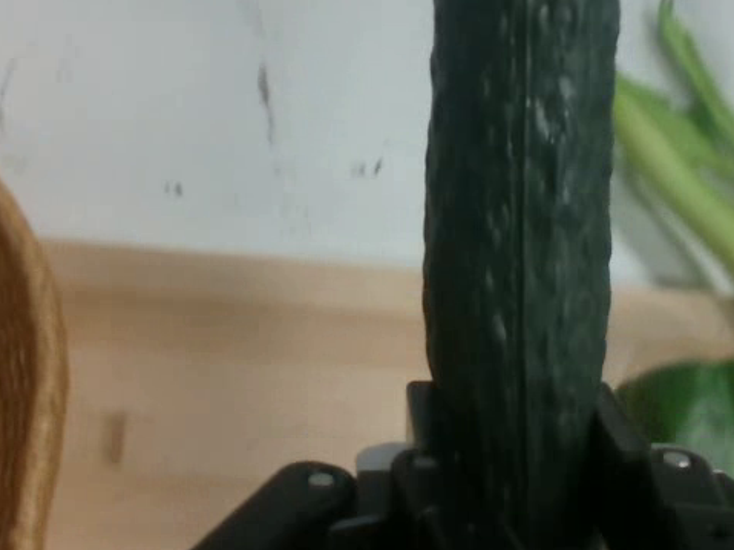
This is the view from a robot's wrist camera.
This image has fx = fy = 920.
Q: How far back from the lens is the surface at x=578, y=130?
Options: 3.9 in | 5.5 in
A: 5.5 in
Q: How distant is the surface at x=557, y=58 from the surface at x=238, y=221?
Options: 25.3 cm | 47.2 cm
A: 25.3 cm
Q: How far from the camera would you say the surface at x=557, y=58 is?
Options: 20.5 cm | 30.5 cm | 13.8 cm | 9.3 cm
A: 13.8 cm
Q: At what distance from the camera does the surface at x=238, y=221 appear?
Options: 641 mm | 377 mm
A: 377 mm
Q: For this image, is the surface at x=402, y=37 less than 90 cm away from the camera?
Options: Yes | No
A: Yes
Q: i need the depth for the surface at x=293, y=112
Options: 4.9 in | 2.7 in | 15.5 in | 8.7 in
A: 15.5 in
